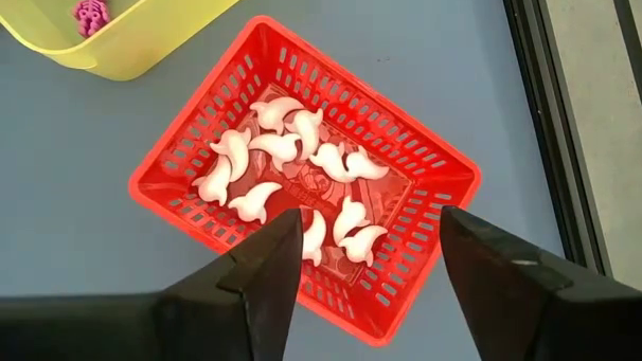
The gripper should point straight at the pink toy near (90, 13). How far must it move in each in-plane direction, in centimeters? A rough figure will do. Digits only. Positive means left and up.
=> (16, 7)
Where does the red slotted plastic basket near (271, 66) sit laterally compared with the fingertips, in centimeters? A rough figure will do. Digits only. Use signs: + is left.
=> 5
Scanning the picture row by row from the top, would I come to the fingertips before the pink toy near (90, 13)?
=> No
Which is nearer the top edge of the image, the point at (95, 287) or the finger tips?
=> The finger tips
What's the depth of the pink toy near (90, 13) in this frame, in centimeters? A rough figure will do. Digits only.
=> 20
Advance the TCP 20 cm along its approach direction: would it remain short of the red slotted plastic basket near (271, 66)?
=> No
